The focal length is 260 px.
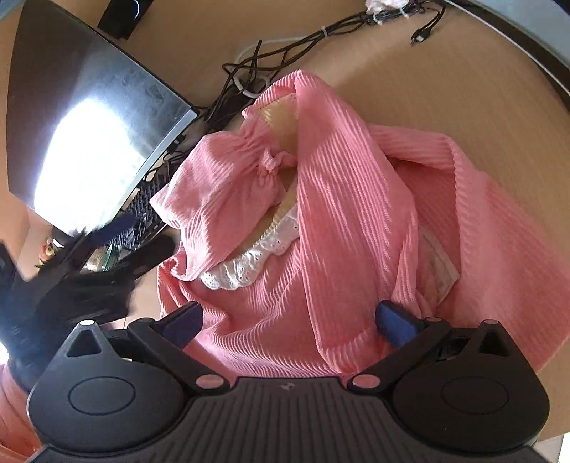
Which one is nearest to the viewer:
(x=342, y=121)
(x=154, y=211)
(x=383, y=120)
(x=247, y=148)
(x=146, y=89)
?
(x=342, y=121)

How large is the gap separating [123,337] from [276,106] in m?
0.18

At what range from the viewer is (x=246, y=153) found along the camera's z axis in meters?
0.18

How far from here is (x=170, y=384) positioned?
5.3cm

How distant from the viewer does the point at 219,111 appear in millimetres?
465

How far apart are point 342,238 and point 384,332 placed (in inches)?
2.13

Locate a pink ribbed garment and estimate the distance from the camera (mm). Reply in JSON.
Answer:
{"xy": [356, 213], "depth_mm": 140}

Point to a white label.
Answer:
[440, 270]

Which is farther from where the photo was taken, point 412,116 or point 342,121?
point 412,116

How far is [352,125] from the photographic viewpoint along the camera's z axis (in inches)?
5.91

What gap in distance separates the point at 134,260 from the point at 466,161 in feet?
0.71

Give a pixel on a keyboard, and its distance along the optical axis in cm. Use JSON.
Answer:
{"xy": [142, 210], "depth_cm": 50.4}

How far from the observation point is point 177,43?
376 millimetres

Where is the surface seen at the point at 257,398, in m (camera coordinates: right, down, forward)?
(-0.008, 0.035, 0.052)

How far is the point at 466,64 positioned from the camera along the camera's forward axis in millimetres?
171

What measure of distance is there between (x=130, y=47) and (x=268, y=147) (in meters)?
0.48

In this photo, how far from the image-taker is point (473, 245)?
0.12 metres

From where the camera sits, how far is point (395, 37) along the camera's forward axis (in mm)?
252

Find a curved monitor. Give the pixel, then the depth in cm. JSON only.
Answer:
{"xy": [89, 142], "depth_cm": 36.6}

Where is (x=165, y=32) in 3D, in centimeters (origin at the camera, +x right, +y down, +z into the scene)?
(-23.7, -39.0, 35.0)

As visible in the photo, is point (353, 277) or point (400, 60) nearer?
point (353, 277)

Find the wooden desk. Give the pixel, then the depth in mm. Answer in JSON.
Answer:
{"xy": [409, 82], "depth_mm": 213}
